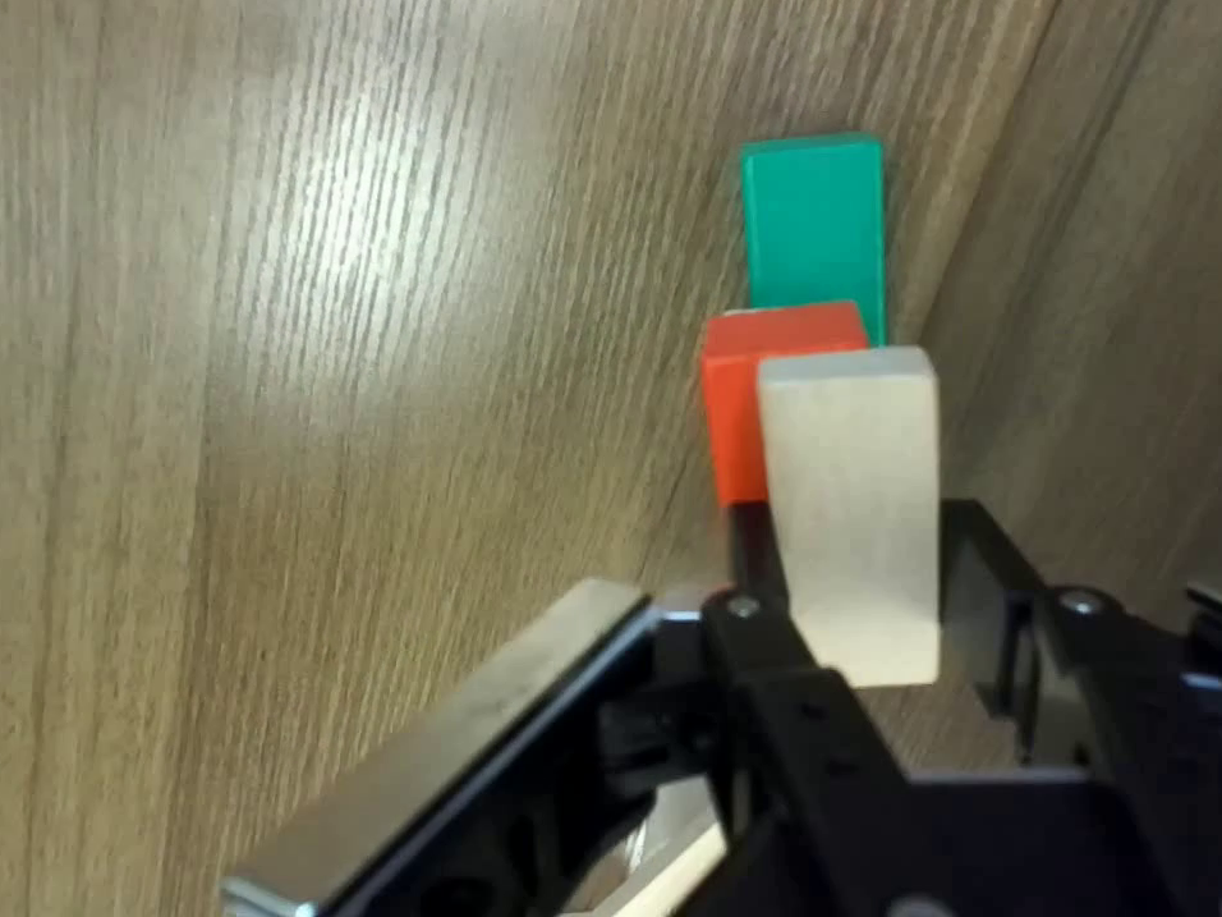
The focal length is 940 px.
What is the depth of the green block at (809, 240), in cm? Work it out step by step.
Actual size ≈ 3.0 cm
Edges: (747, 241), (882, 239)
Size in pixels = √((882 − 747)² + (241 − 239)²) = 135 px
Distance from the camera = focal length × actual size / size in pixels = 940 × 3.0 / 135 = 20.9 cm
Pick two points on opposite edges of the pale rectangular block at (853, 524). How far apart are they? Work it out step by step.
Actual size ≈ 6.3 cm
Edges: (845, 352), (862, 686)
Size in pixels = √((862 − 845)² + (686 − 352)²) = 334 px
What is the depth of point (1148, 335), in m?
0.242
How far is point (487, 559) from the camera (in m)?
0.275
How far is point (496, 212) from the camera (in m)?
0.234
